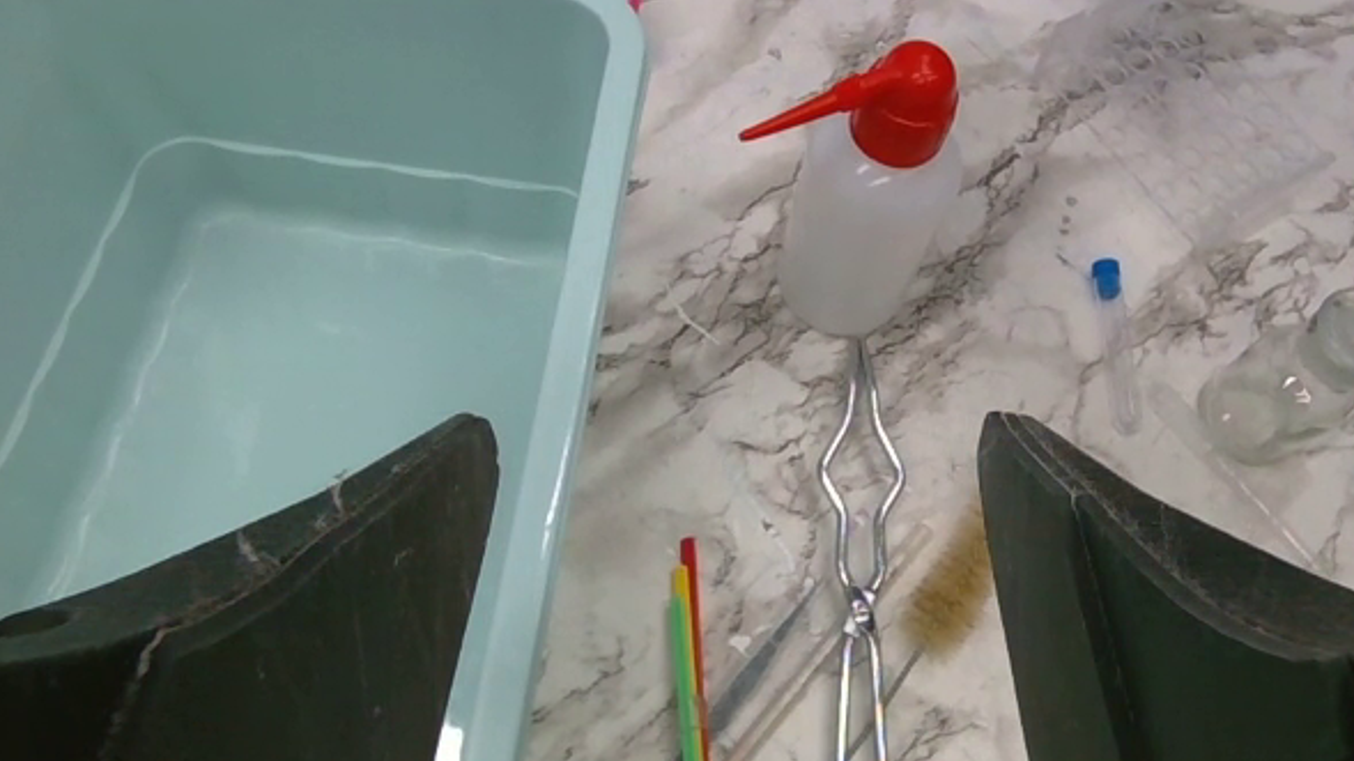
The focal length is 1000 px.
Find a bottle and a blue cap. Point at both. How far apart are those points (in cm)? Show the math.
Bottle: pixel (1286, 391), depth: about 39.0 cm
Blue cap: pixel (1102, 265), depth: about 46.7 cm
Difference across the image: about 7.2 cm
Depth difference = 46.7 - 39.0 = 7.7 cm
Distance = sqrt(difference across the image^2 + depth difference^2) = sqrt(7.2^2 + 7.7^2) = 10.5 cm
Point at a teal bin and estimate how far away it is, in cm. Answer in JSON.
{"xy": [217, 159], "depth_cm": 39.6}
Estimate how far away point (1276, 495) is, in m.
0.43
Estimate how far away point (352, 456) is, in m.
0.38
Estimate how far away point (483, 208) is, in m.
0.41
